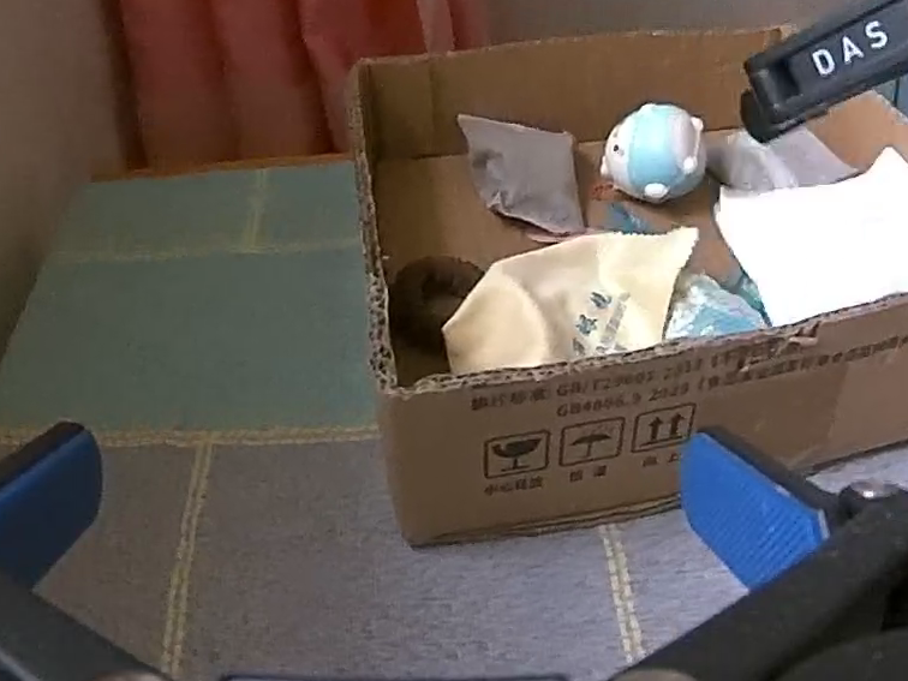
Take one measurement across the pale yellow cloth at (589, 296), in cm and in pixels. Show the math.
Real span: about 9.2 cm
Edge pixels: (448, 319), (676, 282)
Span in the image = sqrt((676 - 448)^2 + (319 - 282)^2) = 231 px
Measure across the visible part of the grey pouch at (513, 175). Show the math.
Real span: about 5.0 cm
Edge pixels: (474, 181), (575, 167)
Span in the image = sqrt((575 - 474)^2 + (181 - 167)^2) = 102 px
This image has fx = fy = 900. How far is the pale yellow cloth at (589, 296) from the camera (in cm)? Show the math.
Depth = focal length * real span / span in the image = 900 * 9.2 / 231 = 35.8 cm
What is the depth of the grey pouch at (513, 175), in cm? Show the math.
Depth = focal length * real span / span in the image = 900 * 5.0 / 102 = 44.1 cm
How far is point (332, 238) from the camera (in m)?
0.46
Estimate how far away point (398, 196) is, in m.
0.46
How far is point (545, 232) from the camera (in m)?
0.42
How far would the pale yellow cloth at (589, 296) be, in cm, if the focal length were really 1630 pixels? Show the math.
Depth = focal length * real span / span in the image = 1630 * 9.2 / 231 = 64.9 cm
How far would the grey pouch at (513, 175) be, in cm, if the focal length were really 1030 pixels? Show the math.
Depth = focal length * real span / span in the image = 1030 * 5.0 / 102 = 50.5 cm
